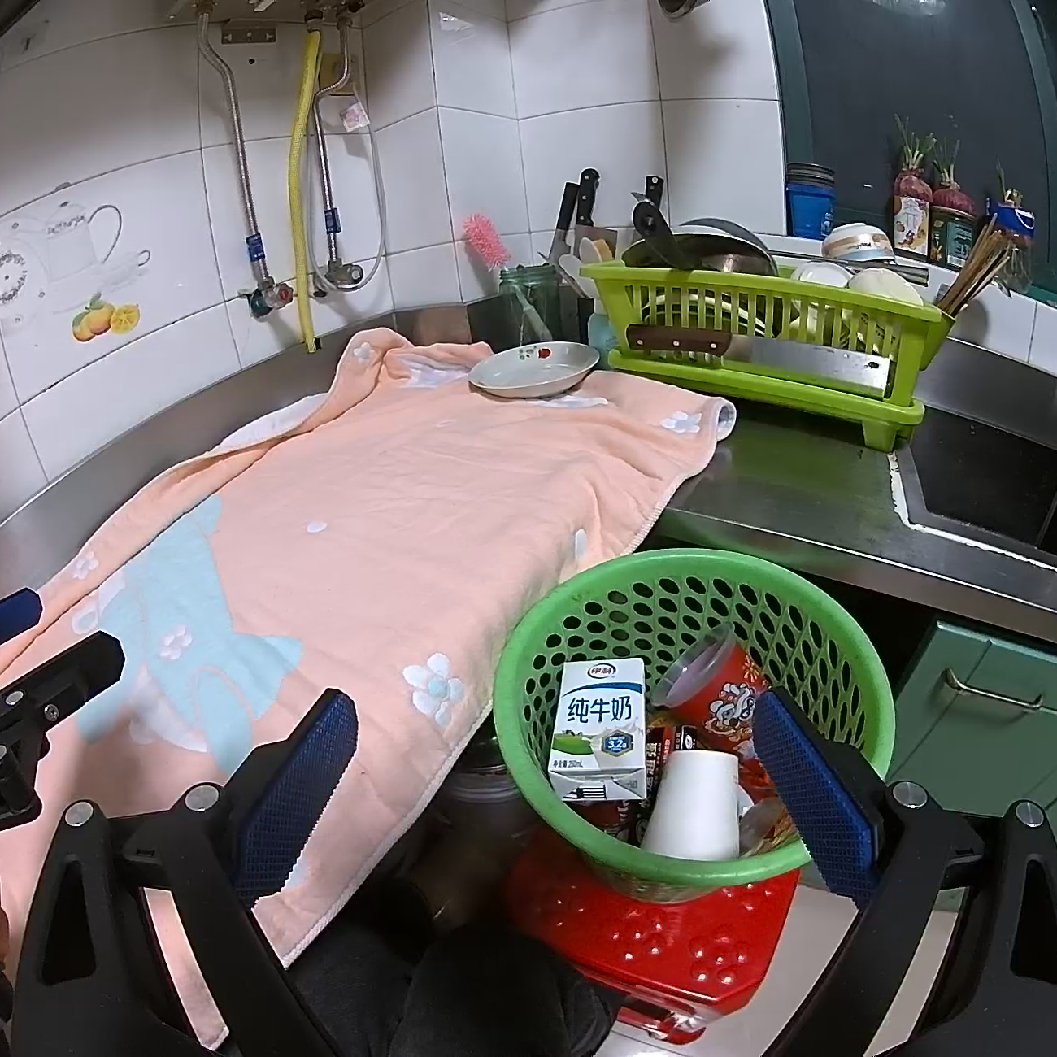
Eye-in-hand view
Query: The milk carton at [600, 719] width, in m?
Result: 0.064 metres
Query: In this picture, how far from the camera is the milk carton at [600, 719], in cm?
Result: 33.8 centimetres
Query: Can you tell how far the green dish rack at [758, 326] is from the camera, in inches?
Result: 19.2 inches
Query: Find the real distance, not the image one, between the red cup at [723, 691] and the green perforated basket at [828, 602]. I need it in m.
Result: 0.110 metres
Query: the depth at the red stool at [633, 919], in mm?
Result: 381 millimetres
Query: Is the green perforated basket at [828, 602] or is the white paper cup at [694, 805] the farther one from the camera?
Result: the green perforated basket
